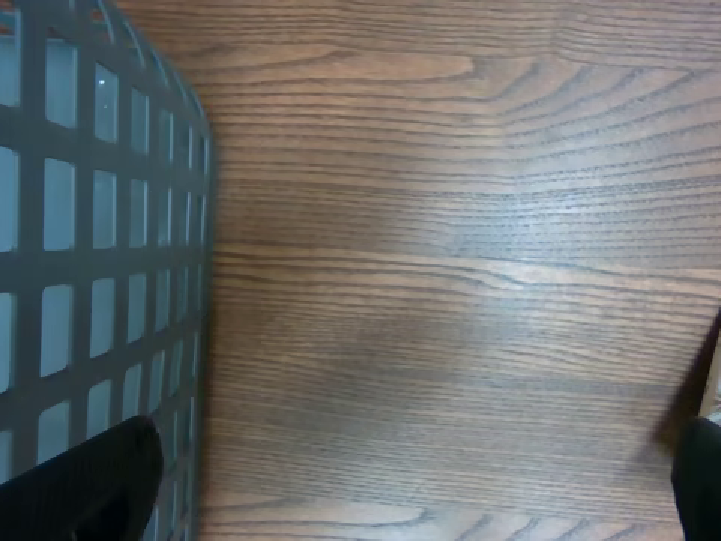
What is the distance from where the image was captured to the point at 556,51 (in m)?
0.287

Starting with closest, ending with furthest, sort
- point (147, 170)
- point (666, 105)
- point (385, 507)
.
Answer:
point (147, 170) < point (666, 105) < point (385, 507)

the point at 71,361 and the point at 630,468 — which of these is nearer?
the point at 71,361

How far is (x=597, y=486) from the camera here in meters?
0.297

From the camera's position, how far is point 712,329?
11.11 inches

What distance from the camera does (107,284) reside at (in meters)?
0.181

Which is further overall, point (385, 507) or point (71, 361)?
point (385, 507)

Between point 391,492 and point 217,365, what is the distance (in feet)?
0.460

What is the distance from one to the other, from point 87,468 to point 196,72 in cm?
29.2

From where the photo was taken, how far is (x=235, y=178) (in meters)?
0.319

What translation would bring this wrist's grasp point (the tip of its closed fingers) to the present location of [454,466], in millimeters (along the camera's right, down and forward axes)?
(52, 92, 215)

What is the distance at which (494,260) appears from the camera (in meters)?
0.299

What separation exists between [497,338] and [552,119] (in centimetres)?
14.0

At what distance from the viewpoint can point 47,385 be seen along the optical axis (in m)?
0.152

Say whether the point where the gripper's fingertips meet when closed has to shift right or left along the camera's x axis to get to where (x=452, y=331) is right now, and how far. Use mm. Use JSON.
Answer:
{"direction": "right", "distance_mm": 50}

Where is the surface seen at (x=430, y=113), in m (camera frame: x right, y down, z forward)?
(0.044, -0.097, 0.300)

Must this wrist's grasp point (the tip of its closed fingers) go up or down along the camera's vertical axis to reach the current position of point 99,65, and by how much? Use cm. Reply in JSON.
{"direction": "up", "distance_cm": 10.3}

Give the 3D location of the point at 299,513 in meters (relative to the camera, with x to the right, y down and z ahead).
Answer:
(-0.039, 0.160, 0.325)

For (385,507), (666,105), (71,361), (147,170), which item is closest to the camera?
(71,361)

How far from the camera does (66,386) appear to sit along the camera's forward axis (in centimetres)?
16.1

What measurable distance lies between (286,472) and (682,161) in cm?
32.0

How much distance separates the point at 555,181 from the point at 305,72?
16.9 cm

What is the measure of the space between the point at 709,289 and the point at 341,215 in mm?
234

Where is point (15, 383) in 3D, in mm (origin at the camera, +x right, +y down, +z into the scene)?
(-92, 30, 139)

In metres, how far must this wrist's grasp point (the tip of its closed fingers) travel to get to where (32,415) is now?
0.113

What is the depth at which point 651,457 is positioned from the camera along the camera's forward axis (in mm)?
290
